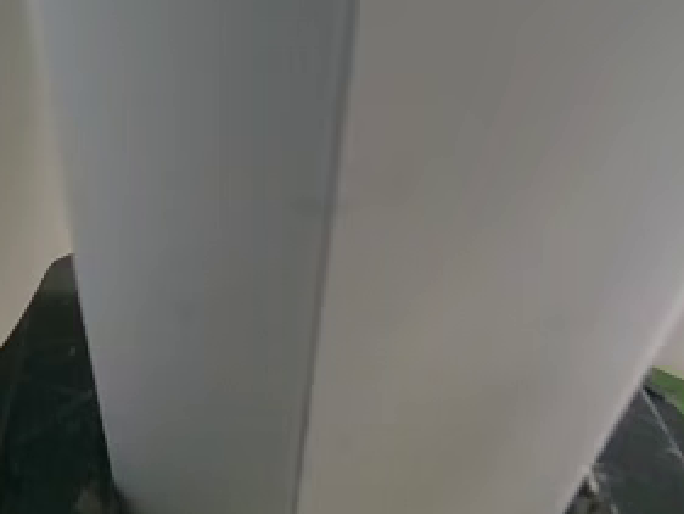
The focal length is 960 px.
In the real scene, the spot at [307, 378] and the spot at [590, 115] are separated by two centimetres, point to point.
The spot at [334, 434] lies at roughly six centimetres from the camera.
The spot at [590, 115] sits five centimetres from the camera.
In camera coordinates, the spot at [120, 393] has a depth of six centimetres.
The spot at [120, 393] and the spot at [648, 408] are four centimetres apart.
